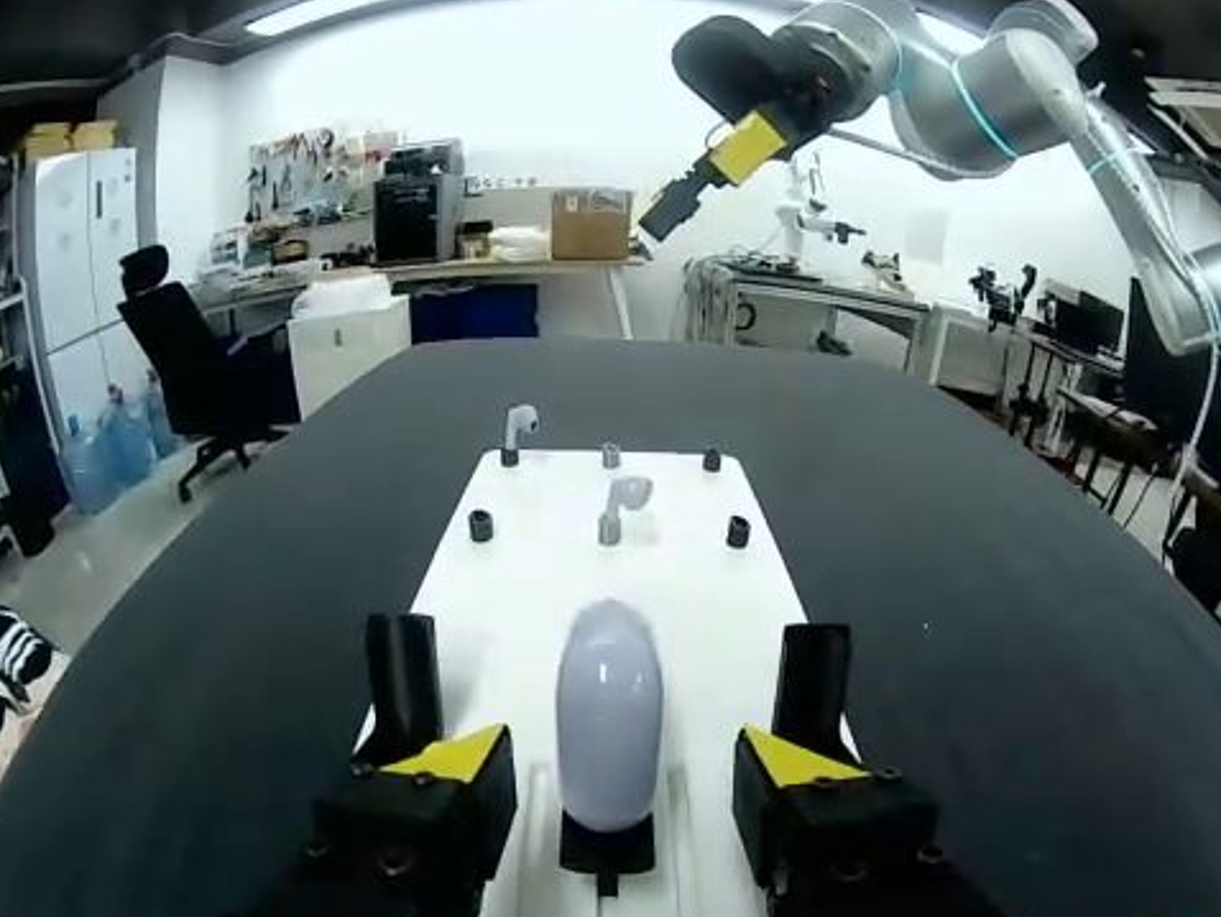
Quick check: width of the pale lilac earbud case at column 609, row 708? Probably around 2.2 cm.
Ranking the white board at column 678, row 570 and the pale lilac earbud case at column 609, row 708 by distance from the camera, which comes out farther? The white board, by depth.
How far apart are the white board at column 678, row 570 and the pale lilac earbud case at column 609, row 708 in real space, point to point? Close to 13.3 cm.
